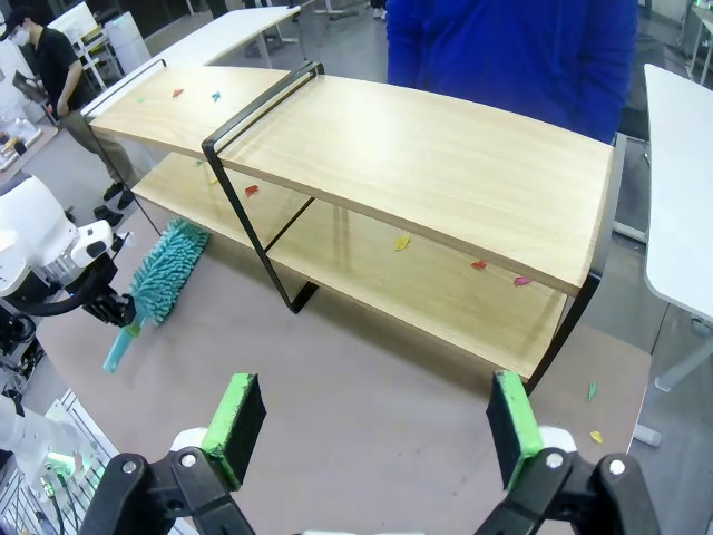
Q1. So how far away from us is pixel column 60, row 382 in this picture in cm? Number only.
A1. 172.5

Q2. What's the distance from my viewpoint to the shelves at column 446, row 167 in cm? Number only.
A2. 36.3

Q3. What's the distance between the duster at column 168, row 273 and pixel column 341, row 70 in cm? Number only.
A3. 270.6

